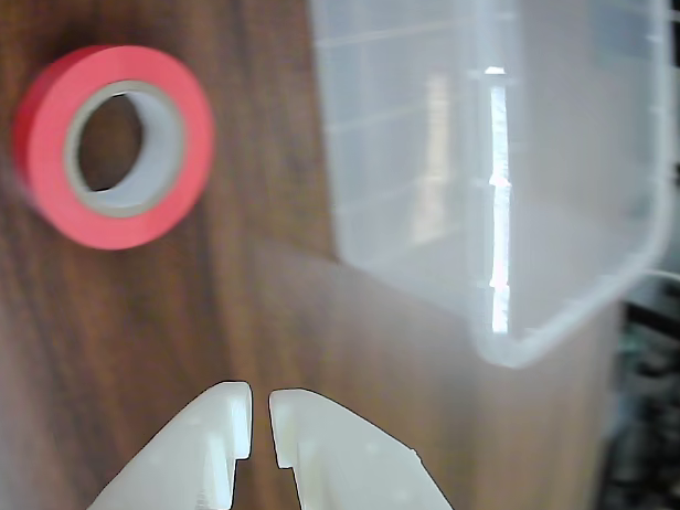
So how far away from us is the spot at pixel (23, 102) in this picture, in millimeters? About 127 millimeters
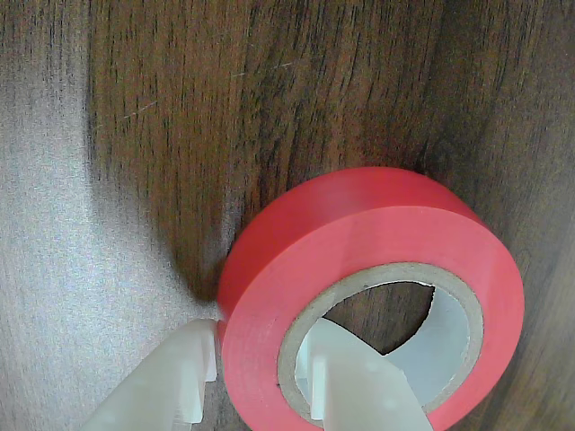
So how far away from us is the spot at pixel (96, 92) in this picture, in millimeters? About 68 millimeters
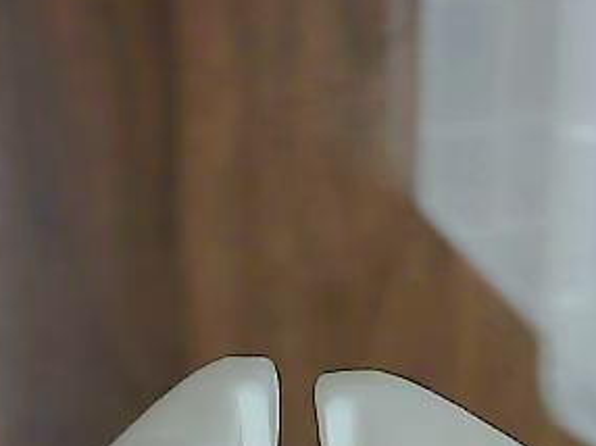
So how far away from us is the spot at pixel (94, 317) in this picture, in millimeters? About 251 millimeters
